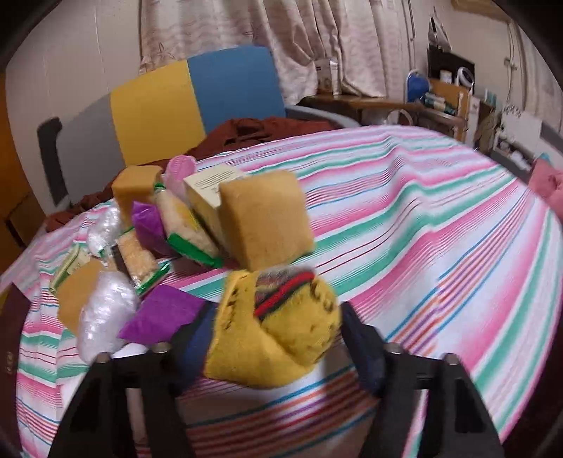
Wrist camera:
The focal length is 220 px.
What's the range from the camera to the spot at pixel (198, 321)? 3.4 in
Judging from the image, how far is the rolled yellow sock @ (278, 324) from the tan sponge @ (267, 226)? 2.8 in
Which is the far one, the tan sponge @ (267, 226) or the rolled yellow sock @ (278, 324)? the tan sponge
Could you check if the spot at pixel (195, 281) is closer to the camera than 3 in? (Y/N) N
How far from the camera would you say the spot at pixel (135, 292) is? 4.9 in
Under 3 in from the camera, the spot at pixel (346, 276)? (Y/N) N
